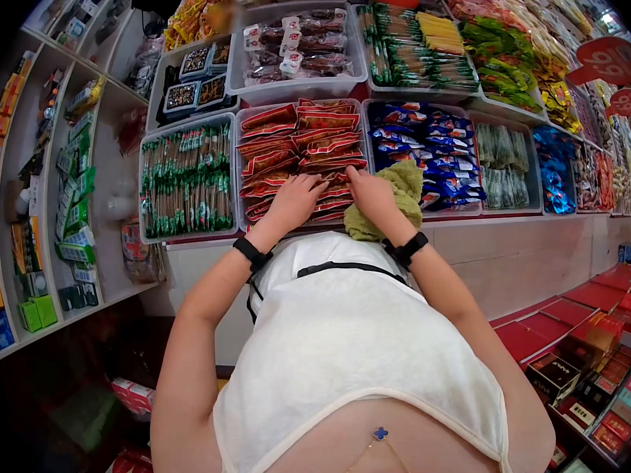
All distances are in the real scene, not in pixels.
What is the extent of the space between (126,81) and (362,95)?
1.347 m

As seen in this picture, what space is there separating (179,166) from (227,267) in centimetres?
33.7

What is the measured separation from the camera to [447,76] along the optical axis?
40.4cm

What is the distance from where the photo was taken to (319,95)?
1.668ft

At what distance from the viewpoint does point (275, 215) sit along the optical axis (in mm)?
419

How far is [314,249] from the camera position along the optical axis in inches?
15.82

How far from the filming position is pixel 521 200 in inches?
22.27

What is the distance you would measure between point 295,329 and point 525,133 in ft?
2.873

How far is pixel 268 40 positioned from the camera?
17.77 inches

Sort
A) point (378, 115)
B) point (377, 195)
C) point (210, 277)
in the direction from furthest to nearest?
point (378, 115) → point (377, 195) → point (210, 277)

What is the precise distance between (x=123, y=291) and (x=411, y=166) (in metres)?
1.422

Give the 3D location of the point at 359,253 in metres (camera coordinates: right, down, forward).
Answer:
(0.072, 0.028, 0.392)

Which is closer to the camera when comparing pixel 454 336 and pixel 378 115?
pixel 454 336

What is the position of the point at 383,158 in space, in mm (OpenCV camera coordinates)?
(151, -177, 513)

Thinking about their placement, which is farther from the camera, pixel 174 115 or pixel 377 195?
pixel 174 115

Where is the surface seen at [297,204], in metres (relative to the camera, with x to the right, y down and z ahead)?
(-0.032, -0.057, 0.431)

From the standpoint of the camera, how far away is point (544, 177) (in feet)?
1.657

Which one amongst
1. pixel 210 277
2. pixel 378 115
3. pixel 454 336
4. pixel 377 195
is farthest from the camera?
pixel 378 115

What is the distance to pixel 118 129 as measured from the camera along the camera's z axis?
93.5 cm

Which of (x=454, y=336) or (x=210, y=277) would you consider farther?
(x=210, y=277)

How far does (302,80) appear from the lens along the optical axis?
0.432 metres

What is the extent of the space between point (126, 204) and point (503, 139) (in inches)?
68.46

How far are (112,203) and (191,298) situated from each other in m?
1.097
